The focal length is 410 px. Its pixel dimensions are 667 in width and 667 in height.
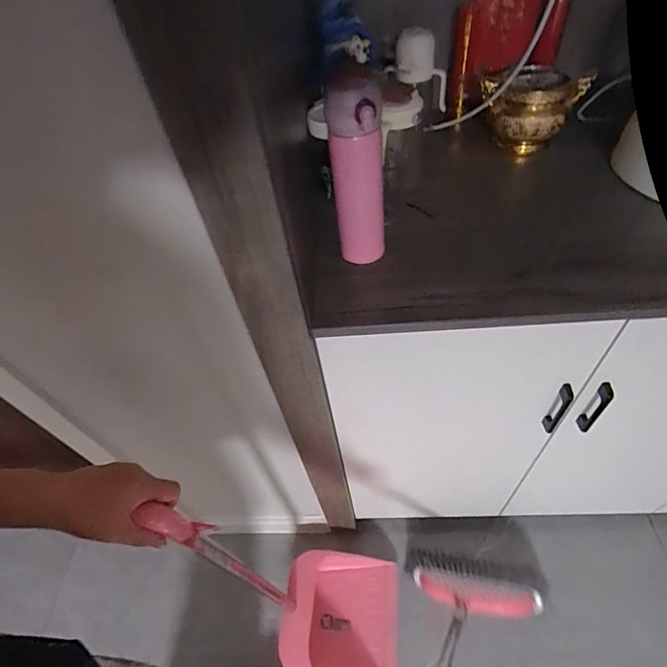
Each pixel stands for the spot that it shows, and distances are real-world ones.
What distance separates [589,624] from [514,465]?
48.5cm

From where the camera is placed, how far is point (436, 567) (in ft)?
3.382

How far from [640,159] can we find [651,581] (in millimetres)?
1031

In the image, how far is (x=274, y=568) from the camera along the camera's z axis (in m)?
1.210

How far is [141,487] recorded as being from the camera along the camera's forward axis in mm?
411

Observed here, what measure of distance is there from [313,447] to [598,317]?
48.1 centimetres

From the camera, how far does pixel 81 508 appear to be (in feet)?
1.252

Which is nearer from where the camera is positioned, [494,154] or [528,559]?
[494,154]

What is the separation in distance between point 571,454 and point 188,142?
973 millimetres

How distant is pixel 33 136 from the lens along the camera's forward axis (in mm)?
344

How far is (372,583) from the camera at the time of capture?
1.063m

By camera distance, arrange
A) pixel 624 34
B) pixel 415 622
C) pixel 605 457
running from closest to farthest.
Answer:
pixel 624 34 < pixel 605 457 < pixel 415 622

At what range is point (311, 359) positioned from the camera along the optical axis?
531mm

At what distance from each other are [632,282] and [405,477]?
0.597 metres

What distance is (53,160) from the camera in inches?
14.42

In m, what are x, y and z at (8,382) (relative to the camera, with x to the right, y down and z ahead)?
(-0.471, 0.071, 0.600)

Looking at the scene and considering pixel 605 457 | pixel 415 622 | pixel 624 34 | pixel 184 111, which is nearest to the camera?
pixel 184 111

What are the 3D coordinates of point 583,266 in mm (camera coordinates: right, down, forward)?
(316, -84, 522)

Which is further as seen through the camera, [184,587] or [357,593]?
[184,587]

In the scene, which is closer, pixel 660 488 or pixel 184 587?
pixel 660 488

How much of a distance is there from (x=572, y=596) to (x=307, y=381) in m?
0.957

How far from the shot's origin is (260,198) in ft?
1.179

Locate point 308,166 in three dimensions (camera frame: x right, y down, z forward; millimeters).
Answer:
(-36, -237, 586)
